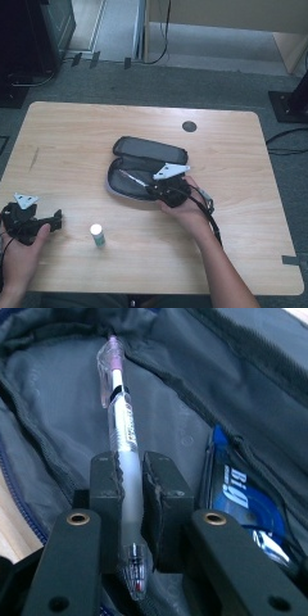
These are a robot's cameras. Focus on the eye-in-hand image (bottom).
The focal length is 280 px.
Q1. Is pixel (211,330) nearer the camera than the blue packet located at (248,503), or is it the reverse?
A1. blue packet located at (248,503)

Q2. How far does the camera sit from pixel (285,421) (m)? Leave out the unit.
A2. 0.143

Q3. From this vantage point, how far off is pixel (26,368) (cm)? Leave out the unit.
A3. 14.5

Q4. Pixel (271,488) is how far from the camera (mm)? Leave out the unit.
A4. 142

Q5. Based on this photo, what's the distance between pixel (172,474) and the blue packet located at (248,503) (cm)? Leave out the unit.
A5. 5.8

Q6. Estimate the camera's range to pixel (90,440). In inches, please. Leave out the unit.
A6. 5.6

